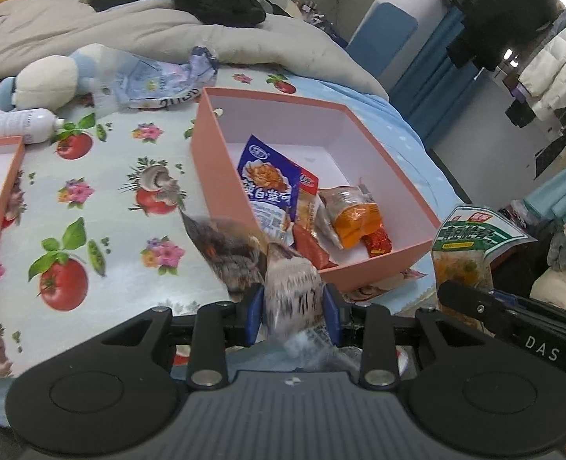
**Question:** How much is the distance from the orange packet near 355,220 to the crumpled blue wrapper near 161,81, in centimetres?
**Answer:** It's about 48 cm.

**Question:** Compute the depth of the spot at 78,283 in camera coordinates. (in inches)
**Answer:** That's 11 in.

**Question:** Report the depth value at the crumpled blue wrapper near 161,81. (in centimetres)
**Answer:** I'd say 53 cm.

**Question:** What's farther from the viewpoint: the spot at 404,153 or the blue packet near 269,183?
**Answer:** The spot at 404,153 is further away.

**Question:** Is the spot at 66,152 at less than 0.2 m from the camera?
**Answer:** No.

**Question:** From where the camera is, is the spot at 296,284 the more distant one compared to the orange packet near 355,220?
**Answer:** No.

